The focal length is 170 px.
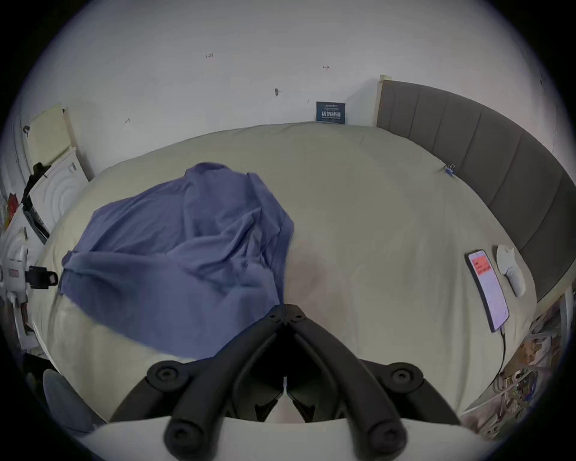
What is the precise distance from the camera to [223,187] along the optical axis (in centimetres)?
28.7

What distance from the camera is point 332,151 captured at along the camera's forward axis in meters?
0.460

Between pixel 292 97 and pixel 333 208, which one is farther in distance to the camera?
pixel 292 97

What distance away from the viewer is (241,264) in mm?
190

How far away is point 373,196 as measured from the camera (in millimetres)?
303

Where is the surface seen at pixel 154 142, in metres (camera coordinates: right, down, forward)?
(-0.867, -0.572, 0.781)

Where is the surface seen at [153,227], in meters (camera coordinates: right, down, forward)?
(-0.240, -0.006, 0.244)

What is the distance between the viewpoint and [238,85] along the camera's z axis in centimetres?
66.4

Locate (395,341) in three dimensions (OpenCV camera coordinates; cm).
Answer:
(12.0, 12.3, 13.9)

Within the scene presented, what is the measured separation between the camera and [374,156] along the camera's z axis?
432 millimetres

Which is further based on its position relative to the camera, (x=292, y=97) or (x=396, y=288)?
(x=292, y=97)

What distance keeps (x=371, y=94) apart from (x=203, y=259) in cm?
118.8

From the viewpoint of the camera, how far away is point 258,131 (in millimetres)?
695

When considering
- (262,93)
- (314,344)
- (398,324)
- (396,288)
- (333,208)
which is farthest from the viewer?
(262,93)

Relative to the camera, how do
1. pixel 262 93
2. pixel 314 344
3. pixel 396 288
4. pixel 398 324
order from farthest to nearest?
pixel 262 93
pixel 396 288
pixel 398 324
pixel 314 344

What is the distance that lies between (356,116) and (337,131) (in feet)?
1.333

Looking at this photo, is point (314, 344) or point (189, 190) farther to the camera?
point (189, 190)

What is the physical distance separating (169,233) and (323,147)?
0.471 m

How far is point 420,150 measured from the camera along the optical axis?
46.0 cm

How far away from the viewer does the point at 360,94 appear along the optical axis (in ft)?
2.425

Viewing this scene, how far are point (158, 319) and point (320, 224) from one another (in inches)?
10.36

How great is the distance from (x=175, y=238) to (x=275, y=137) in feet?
1.769
